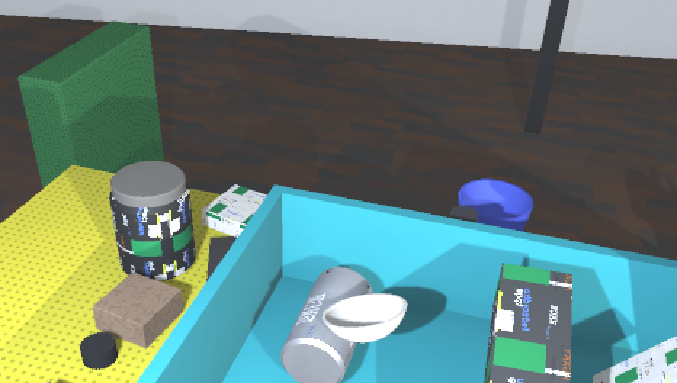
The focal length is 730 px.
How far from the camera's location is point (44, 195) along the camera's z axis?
1005mm

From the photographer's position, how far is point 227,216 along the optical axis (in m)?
0.929

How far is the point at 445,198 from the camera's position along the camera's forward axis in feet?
8.426

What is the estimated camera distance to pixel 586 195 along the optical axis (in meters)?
2.622

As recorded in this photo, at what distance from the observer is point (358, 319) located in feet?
2.363

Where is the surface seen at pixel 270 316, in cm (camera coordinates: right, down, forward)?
(-7.5, 14.0, 80.7)

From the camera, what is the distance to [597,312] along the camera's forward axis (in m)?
0.770

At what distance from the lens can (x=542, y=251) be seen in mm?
751

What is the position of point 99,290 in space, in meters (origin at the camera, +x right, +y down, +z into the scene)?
(-0.274, 0.115, 0.842)

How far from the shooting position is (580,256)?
29.16 inches

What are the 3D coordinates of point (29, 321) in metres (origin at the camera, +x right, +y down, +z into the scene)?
(-0.335, 0.141, 0.795)

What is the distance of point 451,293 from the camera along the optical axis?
2.666 feet
